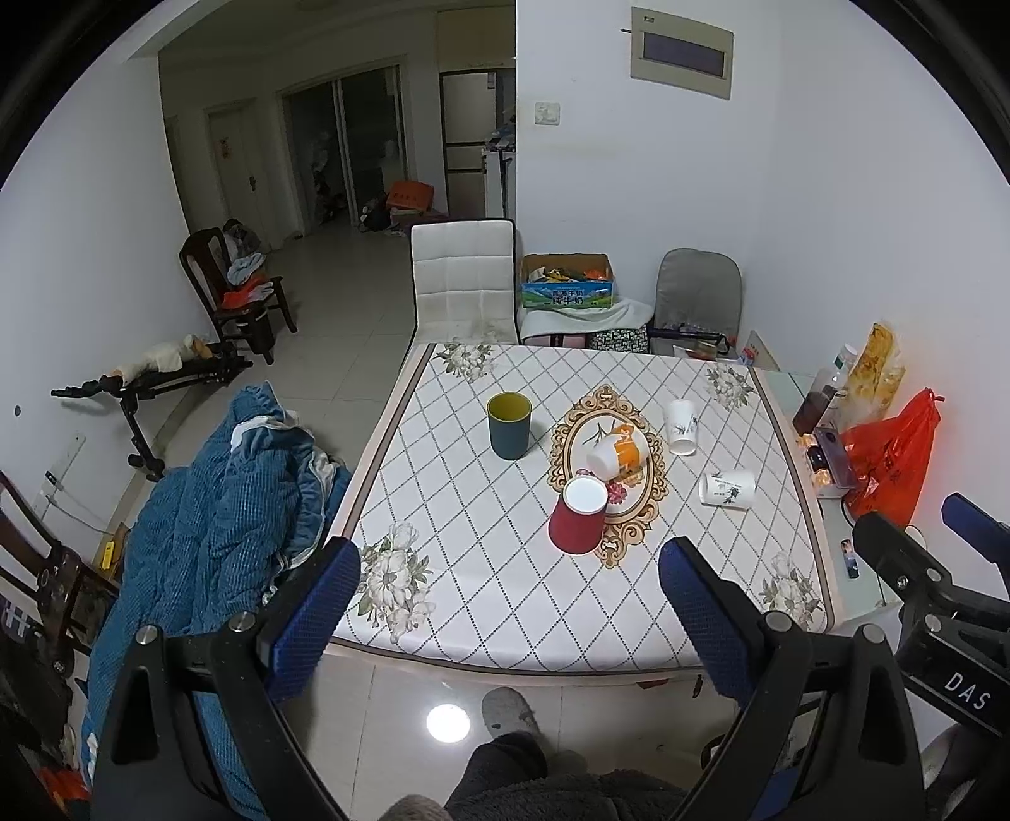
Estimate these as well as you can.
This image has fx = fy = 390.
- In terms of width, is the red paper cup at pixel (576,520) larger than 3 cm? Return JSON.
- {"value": true}
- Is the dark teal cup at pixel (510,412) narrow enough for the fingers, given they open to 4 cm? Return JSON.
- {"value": false}
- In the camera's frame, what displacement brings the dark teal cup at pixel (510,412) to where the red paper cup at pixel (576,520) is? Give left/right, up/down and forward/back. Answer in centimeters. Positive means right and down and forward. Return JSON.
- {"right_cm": 9, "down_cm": 15, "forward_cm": -15}
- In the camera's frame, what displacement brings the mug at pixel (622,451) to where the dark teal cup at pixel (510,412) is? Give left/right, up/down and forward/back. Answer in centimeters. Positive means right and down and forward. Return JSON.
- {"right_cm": -18, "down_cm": -7, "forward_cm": 5}
